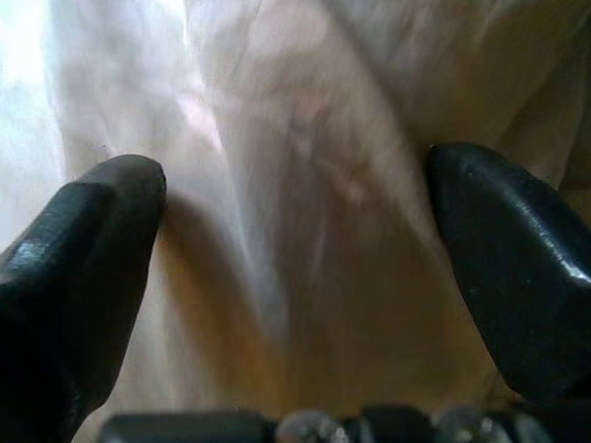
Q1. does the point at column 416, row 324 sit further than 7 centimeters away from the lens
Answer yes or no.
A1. Yes.

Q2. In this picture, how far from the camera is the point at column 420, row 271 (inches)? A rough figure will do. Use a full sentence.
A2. The z-distance from the camera to the point at column 420, row 271 is 4 inches.

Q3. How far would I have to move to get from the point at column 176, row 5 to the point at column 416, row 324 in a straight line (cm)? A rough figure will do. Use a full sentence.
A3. From the point at column 176, row 5 to the point at column 416, row 324 it is 10 centimeters.

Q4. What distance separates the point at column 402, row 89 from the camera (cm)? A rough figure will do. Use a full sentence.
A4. The range from the camera to the point at column 402, row 89 is 9 centimeters.

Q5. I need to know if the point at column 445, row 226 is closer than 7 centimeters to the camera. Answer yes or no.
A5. No.

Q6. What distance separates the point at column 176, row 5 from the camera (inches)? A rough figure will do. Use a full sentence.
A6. The point at column 176, row 5 sits 4 inches from the camera.

